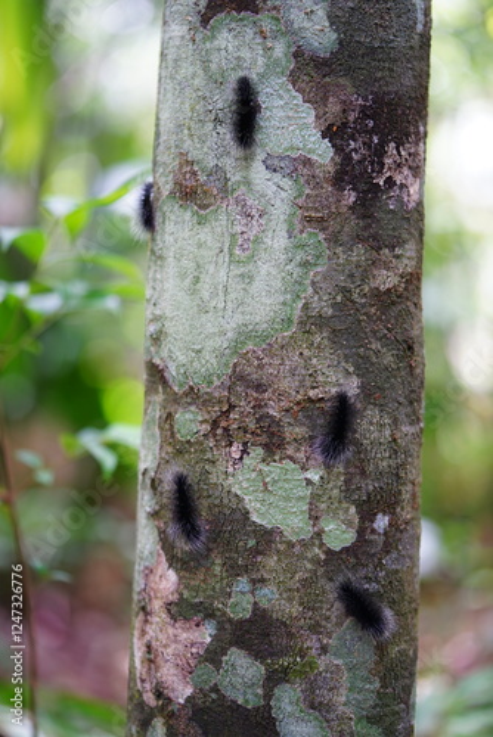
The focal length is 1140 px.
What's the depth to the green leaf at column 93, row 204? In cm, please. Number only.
57.7
